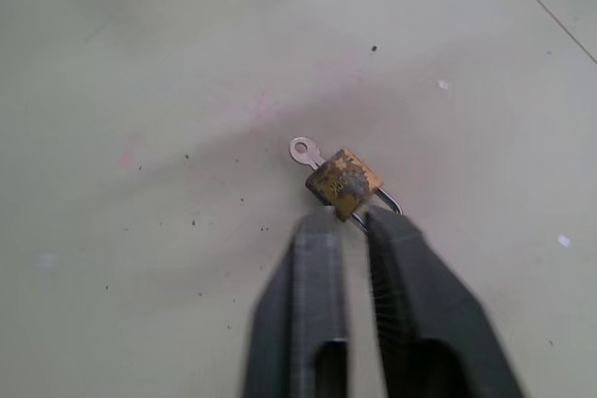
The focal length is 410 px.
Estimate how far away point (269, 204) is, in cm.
16.4
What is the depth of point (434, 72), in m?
0.20
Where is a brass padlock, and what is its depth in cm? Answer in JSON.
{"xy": [341, 181], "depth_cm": 16.5}
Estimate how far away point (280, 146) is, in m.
0.17
